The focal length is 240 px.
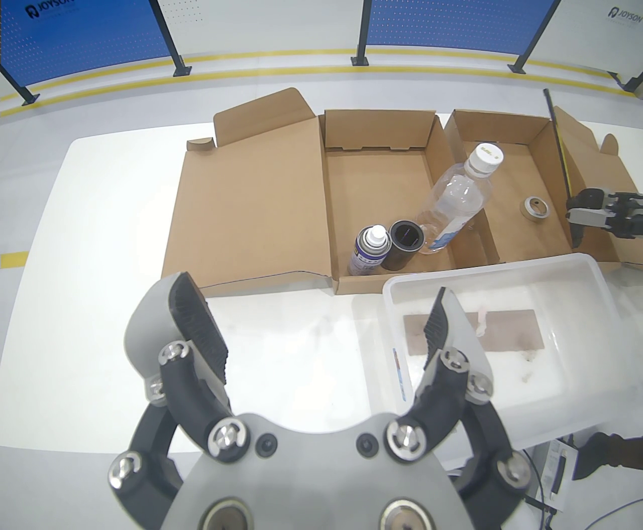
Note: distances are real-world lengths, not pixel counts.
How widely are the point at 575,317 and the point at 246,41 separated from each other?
8.699 feet

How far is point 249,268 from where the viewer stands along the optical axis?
0.346m

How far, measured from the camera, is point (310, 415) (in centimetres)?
31.7

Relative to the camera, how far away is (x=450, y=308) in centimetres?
10.4

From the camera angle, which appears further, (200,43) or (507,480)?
(200,43)

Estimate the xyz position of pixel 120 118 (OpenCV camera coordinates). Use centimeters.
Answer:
(-148.5, -119.4, 169.9)

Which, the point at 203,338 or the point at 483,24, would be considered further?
the point at 483,24

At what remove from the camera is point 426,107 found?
5.740 ft

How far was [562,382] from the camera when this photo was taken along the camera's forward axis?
32.8 centimetres

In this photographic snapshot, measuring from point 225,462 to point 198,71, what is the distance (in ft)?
8.928

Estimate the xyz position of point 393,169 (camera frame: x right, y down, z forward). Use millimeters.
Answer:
(147, -205, 458)

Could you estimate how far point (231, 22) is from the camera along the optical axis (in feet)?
5.563

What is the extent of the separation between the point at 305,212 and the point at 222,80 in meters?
2.248

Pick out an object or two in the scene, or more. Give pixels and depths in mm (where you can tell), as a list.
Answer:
- clear bottle [459,201]
- clear plastic bin [502,266]
- black cylinder [404,243]: 344 mm
- spray can [371,251]: 294 mm
- white bench [101,251]: 397 mm

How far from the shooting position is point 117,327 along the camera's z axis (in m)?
0.353

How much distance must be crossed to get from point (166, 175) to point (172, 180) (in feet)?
0.067

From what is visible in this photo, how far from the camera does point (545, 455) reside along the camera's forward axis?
292mm
